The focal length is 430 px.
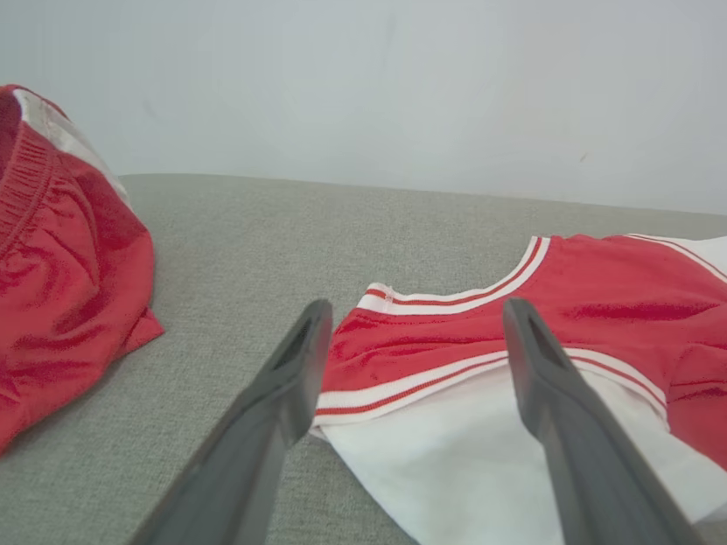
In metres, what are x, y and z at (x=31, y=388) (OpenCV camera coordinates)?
(-0.155, 0.055, 0.209)

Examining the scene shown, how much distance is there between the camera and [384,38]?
546mm

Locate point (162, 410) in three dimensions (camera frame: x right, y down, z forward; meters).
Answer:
(-0.100, 0.070, 0.220)

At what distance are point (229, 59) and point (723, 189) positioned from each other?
70.7 centimetres

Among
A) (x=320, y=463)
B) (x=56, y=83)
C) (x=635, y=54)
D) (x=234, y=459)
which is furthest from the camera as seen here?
(x=56, y=83)

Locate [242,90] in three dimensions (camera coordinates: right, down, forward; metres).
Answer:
(-0.160, -0.244, 0.609)

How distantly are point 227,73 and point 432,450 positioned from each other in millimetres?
588

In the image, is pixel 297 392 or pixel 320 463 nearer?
pixel 297 392

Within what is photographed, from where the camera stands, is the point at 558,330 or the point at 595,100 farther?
the point at 595,100

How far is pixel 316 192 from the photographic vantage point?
44.6 cm

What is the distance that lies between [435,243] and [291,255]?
11.2cm

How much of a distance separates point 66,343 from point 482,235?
28.6 cm

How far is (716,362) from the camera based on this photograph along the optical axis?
187 millimetres

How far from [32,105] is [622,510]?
0.306 m

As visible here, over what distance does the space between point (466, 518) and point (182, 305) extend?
0.213m

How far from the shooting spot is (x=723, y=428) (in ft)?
0.574

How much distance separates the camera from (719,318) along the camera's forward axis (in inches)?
8.04

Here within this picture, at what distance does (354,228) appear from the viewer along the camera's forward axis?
369 millimetres

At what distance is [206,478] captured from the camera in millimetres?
67

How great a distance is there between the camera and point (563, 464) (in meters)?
0.067

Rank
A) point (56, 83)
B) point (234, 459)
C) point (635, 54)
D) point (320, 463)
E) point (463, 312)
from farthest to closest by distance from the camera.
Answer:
point (56, 83) > point (635, 54) > point (463, 312) > point (320, 463) > point (234, 459)

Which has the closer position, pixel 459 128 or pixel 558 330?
pixel 558 330

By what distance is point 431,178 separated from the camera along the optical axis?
0.626 metres
